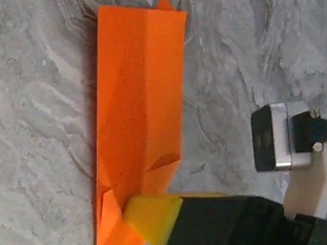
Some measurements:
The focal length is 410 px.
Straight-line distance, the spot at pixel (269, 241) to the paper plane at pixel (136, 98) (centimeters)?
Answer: 11.0
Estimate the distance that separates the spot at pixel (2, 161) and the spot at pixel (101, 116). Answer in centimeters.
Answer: 6.6
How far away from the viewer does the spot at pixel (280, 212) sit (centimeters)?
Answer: 23.4
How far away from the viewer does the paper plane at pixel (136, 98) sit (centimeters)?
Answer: 24.8
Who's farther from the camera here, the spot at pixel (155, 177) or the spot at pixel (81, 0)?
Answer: spot at pixel (155, 177)
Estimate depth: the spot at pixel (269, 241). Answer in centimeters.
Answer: 22.9
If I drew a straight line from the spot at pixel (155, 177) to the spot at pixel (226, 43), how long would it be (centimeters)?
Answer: 13.4
